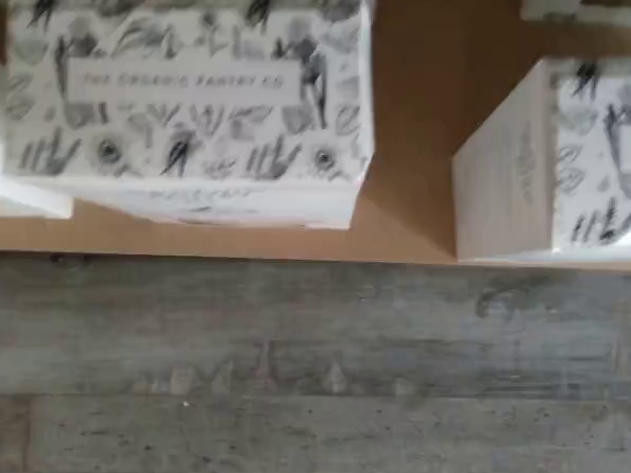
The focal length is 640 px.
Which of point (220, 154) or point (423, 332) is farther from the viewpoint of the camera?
point (423, 332)

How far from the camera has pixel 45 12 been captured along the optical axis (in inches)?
8.52

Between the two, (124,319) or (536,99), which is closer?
(536,99)

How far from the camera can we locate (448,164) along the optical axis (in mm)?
391

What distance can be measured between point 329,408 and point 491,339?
125 mm

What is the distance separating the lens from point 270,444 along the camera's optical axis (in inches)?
17.71

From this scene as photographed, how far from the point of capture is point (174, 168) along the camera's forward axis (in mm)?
213

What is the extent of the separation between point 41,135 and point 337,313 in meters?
0.279

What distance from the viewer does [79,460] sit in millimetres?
453

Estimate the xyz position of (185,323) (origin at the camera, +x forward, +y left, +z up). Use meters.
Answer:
(0.460, 0.093, -0.063)

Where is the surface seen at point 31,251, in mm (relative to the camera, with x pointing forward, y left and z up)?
(466, 203, -11)

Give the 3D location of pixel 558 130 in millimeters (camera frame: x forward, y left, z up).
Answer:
(205, -78, 34)

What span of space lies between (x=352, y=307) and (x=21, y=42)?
0.967 ft

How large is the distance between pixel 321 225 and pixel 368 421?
16.7 cm

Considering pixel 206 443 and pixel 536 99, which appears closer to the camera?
pixel 536 99

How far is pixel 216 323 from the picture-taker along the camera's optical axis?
46.0cm

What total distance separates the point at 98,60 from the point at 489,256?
18.8 cm

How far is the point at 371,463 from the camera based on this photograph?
17.57 inches

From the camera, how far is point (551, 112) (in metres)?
0.207

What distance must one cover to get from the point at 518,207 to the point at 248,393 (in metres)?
0.275

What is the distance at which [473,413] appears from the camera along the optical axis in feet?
1.470
